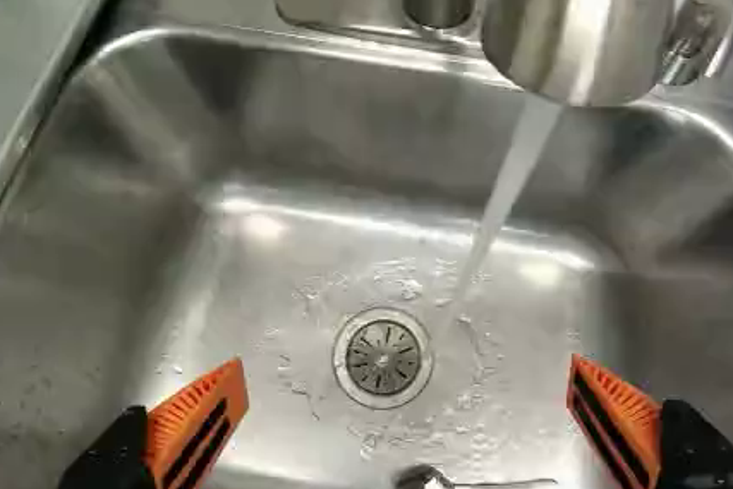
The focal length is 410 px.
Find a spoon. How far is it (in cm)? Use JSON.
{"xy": [424, 488], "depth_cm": 43.1}
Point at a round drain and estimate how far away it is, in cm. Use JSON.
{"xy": [381, 347], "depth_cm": 47.2}
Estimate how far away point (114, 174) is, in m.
0.33
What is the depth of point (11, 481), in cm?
27.5
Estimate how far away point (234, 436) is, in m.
0.44
